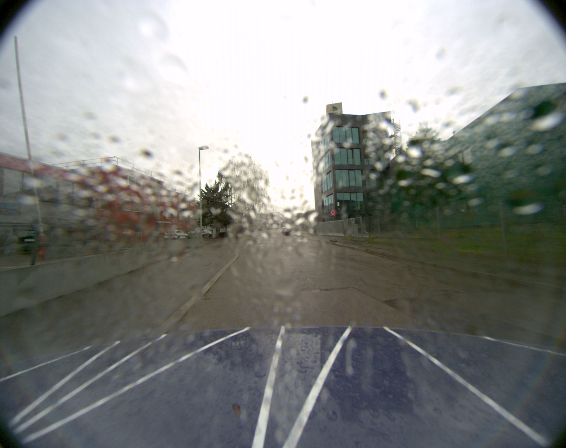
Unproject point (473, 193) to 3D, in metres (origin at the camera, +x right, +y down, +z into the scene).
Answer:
(14.98, -2.57, 15.70)

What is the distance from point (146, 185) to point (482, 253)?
35110 millimetres

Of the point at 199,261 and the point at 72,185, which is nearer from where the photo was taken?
the point at 199,261

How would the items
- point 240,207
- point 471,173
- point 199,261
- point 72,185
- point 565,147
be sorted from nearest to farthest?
point 199,261, point 565,147, point 471,173, point 72,185, point 240,207

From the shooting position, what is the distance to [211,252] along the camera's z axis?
13.3 meters

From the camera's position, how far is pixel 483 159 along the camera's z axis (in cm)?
1467

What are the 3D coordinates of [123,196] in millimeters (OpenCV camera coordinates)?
(-20137, -3696, 24852)

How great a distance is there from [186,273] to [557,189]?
20265 mm

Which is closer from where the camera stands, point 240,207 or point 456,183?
point 456,183

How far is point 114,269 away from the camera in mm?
6169

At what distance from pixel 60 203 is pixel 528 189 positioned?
32.7 meters

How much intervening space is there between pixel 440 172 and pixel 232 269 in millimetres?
14522

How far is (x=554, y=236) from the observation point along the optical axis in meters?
8.65

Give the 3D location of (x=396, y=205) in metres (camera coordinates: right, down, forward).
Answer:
(19.44, -3.51, 34.55)

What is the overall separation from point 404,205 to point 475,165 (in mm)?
17046

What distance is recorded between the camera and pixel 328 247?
14888 millimetres

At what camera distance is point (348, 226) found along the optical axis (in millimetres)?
19759

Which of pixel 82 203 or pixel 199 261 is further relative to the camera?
pixel 82 203

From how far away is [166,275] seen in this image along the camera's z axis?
23.3 feet

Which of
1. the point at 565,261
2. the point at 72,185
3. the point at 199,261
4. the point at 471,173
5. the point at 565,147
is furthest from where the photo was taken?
the point at 72,185

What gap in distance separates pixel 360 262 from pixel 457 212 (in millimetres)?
4653

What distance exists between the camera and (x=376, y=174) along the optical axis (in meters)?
37.9

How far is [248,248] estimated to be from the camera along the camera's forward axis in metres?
16.5
